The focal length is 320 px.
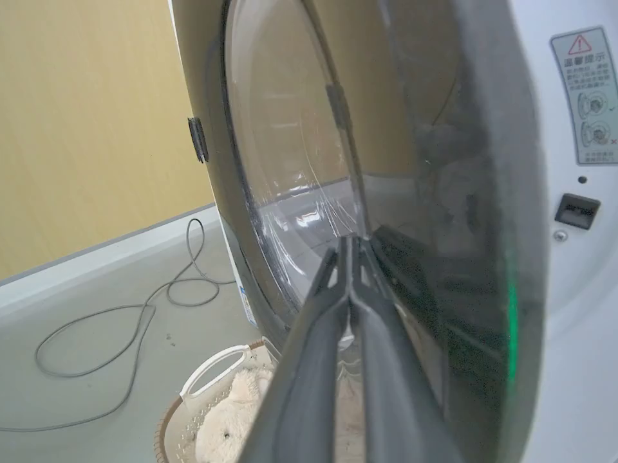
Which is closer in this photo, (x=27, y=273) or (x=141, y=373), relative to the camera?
(x=141, y=373)

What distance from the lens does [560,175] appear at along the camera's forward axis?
18.3 centimetres

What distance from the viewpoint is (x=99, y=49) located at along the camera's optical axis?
827mm

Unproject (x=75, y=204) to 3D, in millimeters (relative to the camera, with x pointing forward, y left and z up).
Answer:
(920, 640, 74)

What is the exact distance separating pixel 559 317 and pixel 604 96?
0.500ft

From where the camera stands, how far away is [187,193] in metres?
1.128

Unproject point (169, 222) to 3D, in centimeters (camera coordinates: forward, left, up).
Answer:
(112.8, 47.2, 3.2)

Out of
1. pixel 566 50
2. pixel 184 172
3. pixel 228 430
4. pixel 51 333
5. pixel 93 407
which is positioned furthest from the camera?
pixel 184 172

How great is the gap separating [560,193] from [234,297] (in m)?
0.773

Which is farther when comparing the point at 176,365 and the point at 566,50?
the point at 176,365

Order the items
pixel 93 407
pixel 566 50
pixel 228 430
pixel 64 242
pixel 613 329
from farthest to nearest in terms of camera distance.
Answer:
pixel 64 242 → pixel 93 407 → pixel 228 430 → pixel 613 329 → pixel 566 50

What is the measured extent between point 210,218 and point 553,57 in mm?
1163

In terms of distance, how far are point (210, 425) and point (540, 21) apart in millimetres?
536

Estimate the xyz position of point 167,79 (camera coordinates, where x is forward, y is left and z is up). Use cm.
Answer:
(95.6, 41.4, 44.7)

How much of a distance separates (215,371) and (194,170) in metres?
0.691

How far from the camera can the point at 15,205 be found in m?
0.829

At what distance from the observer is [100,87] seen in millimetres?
860

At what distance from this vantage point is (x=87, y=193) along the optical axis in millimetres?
931

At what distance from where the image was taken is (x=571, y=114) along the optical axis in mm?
170

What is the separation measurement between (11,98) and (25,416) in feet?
2.231

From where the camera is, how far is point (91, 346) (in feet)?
2.447

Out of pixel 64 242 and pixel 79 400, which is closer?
pixel 79 400

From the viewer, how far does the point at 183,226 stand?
1165 mm
